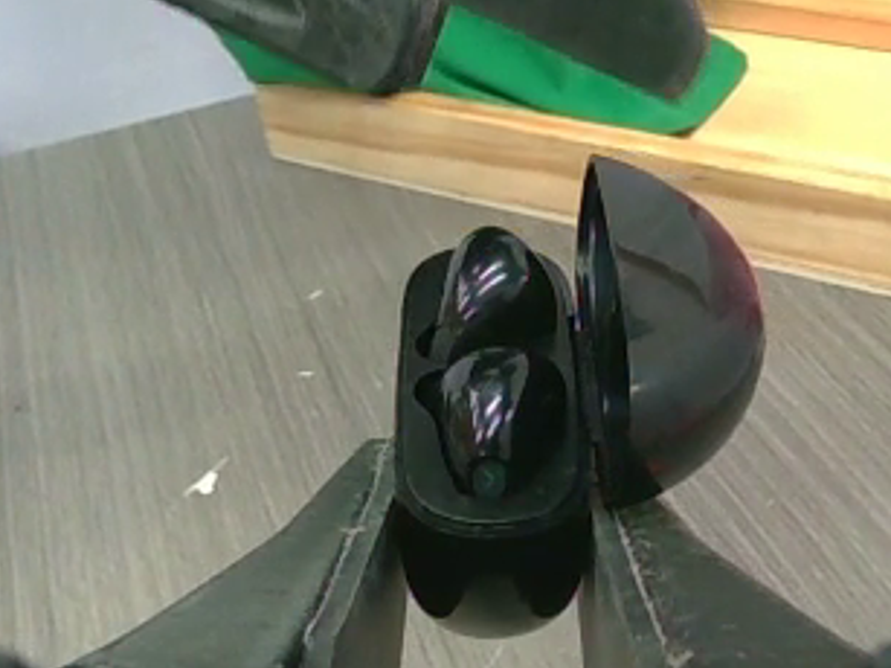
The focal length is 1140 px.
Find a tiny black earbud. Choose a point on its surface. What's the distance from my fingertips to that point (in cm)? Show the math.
Where the fingertips would meet: pixel (493, 469), depth ≈ 14.9 cm
Tiny black earbud: pixel (497, 291), depth ≈ 12.7 cm
Ahead = object depth - fingertip depth = 12.7 - 14.9 = -2.2 cm
Right of the fingertips ≈ 0.1 cm
Down from the fingertips ≈ -2.2 cm
Total distance = √(ahead² + right² + down²) = √((-2.2)² + 0.1² + (-2.2)²) = 3.1 cm
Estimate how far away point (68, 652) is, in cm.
39.0
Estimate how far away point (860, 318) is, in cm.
49.3
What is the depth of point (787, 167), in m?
0.495
